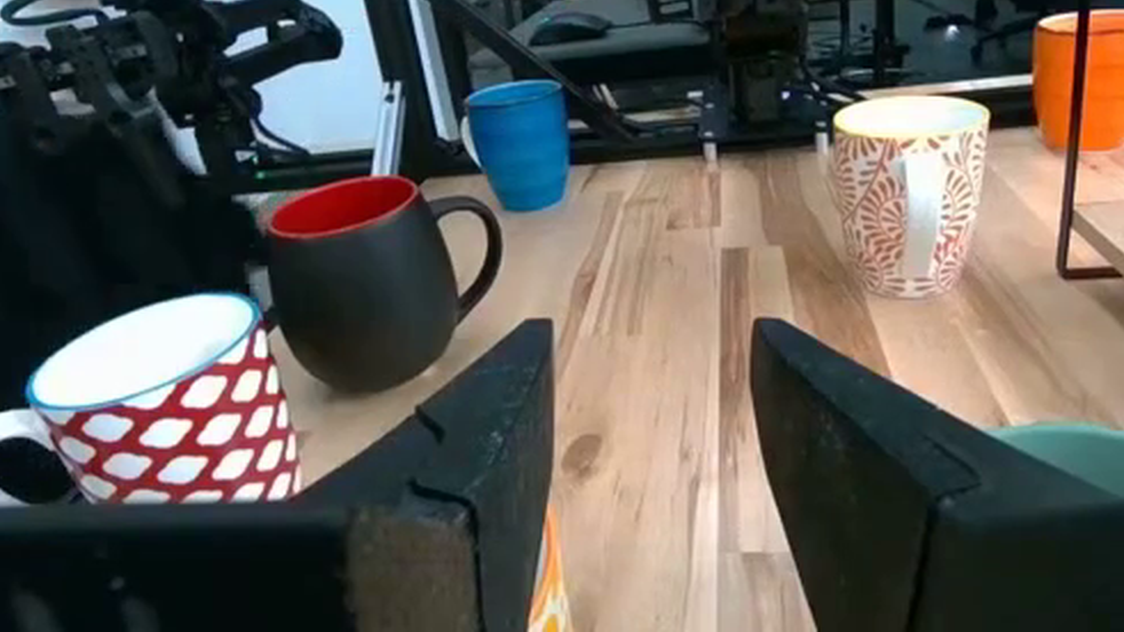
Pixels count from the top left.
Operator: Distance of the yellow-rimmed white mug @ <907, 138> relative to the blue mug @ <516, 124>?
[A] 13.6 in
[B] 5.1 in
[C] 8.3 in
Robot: [A] 13.6 in
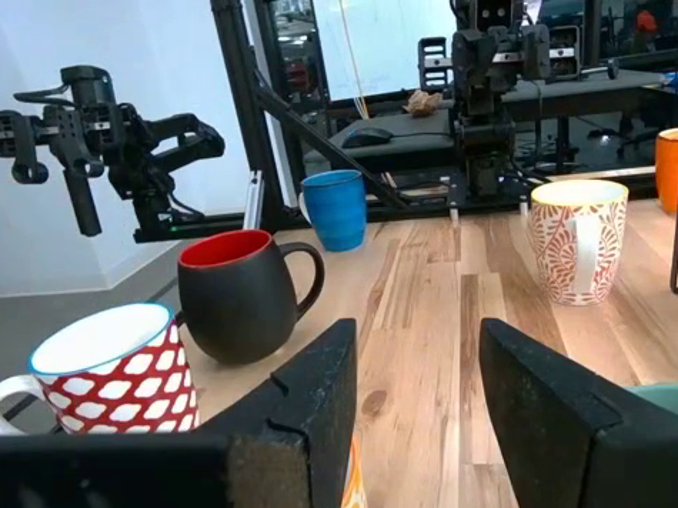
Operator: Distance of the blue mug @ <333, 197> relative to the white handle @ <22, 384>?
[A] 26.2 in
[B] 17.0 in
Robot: [B] 17.0 in
